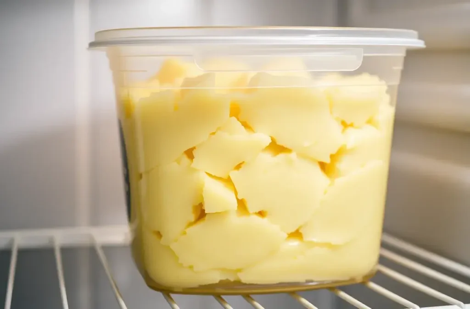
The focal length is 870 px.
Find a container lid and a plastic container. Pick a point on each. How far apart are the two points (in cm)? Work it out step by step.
Container lid: pixel (256, 36), depth ≈ 41.2 cm
Plastic container: pixel (256, 152), depth ≈ 42.3 cm
Difference across the image ≈ 5.5 cm
Depth difference = 42.3 - 41.2 = 1.1 cm
Total distance = √(difference across the image² + depth difference²) = √(5.5² + 1.1²) = 5.6 cm
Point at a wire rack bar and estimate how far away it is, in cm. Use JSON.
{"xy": [419, 286], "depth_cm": 44.8}
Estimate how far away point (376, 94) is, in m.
0.440
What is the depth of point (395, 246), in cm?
53.3
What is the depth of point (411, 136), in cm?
52.9
